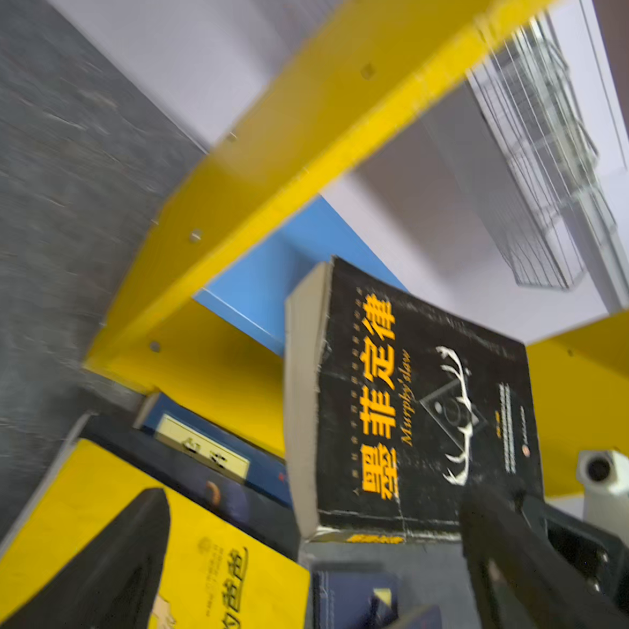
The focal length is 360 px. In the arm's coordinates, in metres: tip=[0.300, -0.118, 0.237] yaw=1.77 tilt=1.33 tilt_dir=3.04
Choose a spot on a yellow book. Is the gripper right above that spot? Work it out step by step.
Yellow book: at (230, 584)
Where the gripper would land: (40, 572)
Error right in the picture ~ 0.121 m
Error up in the picture ~ 0.004 m
Picture right, in the arm's axes = (cos(yaw), sin(yaw)) = (cos(1.77), sin(1.77)) = (-0.198, 0.980)
Picture up, in the arm's axes = (-sin(yaw), cos(yaw)) = (-0.980, -0.198)
Move = error right * picture right + error up * picture up = 0.121 * (-0.198, 0.980) + 0.004 * (-0.980, -0.198) = (-0.028, 0.118) m
Target = tip + move = (0.300, -0.118) + (-0.028, 0.118) = (0.272, 0.000) m
Length of the move = sqrt((-0.028)**2 + 0.118**2) = 0.121 m
Lined up (within 0.02 m)? 0.121 >= 0.02, so no
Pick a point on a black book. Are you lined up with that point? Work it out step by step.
Black book: at (413, 419)
Where the gripper would land: (40, 572)
Error right in the picture ~ 0.127 m
Error up in the picture ~ 0.074 m
Picture right, in the arm's axes = (cos(yaw), sin(yaw)) = (cos(1.77), sin(1.77)) = (-0.198, 0.980)
Picture up, in the arm's axes = (-sin(yaw), cos(yaw)) = (-0.980, -0.198)
Move = error right * picture right + error up * picture up = 0.127 * (-0.198, 0.980) + 0.074 * (-0.980, -0.198) = (-0.098, 0.110) m
Target = tip + move = (0.300, -0.118) + (-0.098, 0.110) = (0.202, -0.008) m
Length of the move = sqrt((-0.098)**2 + 0.110**2) = 0.147 m
Lined up (within 0.02 m)? 0.147 >= 0.02, so no
